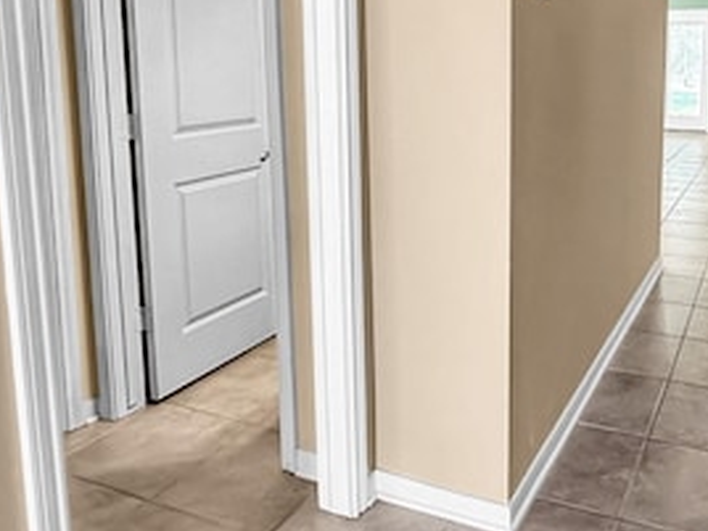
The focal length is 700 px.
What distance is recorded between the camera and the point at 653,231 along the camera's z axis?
12.4ft

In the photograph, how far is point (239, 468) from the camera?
2.61 meters

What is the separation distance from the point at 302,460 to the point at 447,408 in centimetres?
62

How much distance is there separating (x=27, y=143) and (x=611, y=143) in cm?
216

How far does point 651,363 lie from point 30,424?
2.46 meters

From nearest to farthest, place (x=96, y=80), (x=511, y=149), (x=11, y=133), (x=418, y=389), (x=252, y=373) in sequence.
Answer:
1. (x=11, y=133)
2. (x=511, y=149)
3. (x=418, y=389)
4. (x=96, y=80)
5. (x=252, y=373)

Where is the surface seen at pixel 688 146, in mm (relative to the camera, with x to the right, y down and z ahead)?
(4830, -1679, 9326)

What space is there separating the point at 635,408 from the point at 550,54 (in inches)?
57.4

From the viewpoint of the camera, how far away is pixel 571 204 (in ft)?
7.52

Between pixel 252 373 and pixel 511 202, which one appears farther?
pixel 252 373

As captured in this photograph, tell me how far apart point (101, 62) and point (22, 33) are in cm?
159

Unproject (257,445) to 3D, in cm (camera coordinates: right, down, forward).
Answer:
(-29, 59, 273)

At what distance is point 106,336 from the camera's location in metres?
2.93

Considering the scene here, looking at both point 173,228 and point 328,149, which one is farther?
point 173,228

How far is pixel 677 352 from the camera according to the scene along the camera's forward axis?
120 inches

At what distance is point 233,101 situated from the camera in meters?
3.08

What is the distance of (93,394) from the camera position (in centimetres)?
303

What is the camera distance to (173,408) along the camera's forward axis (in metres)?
3.05

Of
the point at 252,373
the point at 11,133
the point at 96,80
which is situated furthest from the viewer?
the point at 252,373

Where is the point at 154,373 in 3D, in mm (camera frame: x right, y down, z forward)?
(-703, 369, 3040)

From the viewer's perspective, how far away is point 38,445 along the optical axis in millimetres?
1289

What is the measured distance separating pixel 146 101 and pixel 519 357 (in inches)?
65.2

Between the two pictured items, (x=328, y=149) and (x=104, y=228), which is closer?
(x=328, y=149)
